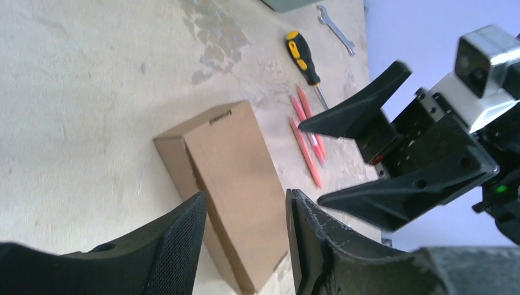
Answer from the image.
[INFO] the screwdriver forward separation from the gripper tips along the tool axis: 12.2 inches
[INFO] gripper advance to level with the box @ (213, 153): 2.9 inches
